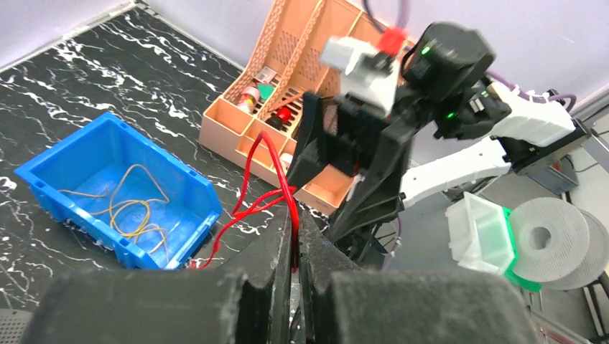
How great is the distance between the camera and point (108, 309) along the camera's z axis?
31mm

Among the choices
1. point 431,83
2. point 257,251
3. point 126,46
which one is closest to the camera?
point 257,251

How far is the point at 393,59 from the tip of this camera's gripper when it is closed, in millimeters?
177

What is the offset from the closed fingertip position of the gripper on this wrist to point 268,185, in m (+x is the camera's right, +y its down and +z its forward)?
(-0.062, 0.006, 0.519)

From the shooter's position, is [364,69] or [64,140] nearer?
[364,69]

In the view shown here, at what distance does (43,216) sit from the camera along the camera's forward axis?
482mm

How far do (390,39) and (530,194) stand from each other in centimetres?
286.1

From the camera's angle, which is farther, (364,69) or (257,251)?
(364,69)

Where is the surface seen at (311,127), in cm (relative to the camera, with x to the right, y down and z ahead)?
(1.3, -5.0, 32.8)

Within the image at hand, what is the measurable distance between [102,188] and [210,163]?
0.652 feet

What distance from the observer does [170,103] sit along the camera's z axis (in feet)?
2.254

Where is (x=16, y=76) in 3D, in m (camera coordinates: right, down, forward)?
(-0.540, -0.189, 0.586)

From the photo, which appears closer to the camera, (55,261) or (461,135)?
(461,135)

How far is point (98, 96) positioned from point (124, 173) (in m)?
0.197

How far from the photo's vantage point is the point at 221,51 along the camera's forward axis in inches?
33.88

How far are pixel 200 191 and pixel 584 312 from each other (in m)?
2.588

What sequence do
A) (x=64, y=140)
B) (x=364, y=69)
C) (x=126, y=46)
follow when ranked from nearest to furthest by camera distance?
(x=364, y=69) → (x=64, y=140) → (x=126, y=46)

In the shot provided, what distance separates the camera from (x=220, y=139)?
62.6 cm

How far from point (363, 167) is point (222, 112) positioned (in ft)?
1.310

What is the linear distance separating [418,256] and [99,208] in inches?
25.89

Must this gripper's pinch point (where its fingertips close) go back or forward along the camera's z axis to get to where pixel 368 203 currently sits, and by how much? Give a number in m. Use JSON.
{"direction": "forward", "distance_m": 0.154}

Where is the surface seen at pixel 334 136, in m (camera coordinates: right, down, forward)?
(0.039, -0.042, 0.341)

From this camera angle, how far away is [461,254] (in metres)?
0.731

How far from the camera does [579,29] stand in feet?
1.799

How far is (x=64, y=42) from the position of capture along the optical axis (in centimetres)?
66.6

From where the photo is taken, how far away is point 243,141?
2.081ft

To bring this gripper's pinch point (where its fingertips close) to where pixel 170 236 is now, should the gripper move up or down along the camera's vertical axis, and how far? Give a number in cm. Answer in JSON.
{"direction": "down", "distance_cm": 8.9}
